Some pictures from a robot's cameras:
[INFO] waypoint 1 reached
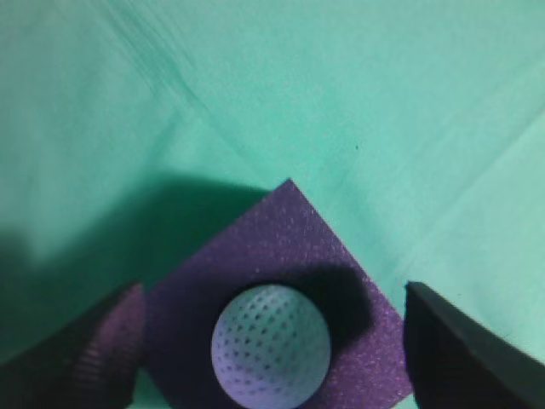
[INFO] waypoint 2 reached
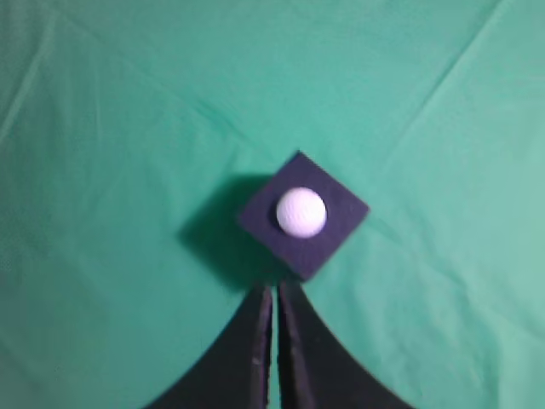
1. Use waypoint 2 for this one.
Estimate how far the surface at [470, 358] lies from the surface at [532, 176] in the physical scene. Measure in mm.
Roughly 199 millimeters in a straight line.
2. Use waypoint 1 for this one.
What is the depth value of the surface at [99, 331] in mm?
About 86 millimeters.
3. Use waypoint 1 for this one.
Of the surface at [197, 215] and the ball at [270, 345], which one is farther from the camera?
The surface at [197, 215] lies farther out.
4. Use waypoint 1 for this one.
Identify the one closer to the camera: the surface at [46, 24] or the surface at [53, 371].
The surface at [53, 371] sits closer.
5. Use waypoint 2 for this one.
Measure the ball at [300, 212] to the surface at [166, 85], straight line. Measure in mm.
258 millimeters
